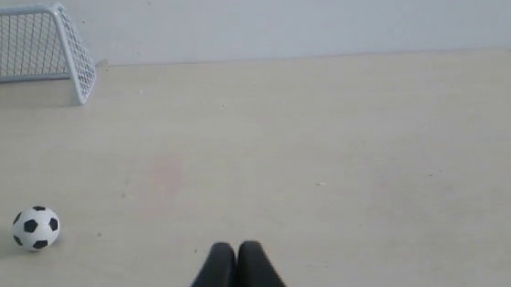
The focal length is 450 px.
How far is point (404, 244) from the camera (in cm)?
35.9
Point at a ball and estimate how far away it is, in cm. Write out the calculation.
Location: (37, 225)
Endpoints: (26, 209), (45, 247)
Apparent size = √((45 − 26)² + (247 − 209)²) = 42 px
True size ≈ 3.4 cm
Depth = focal length × true size / apparent size = 450 × 3.4 / 42 = 36.4 cm
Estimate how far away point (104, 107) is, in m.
0.576
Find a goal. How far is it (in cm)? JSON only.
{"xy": [31, 42], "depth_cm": 61.1}
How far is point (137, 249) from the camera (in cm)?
36.9
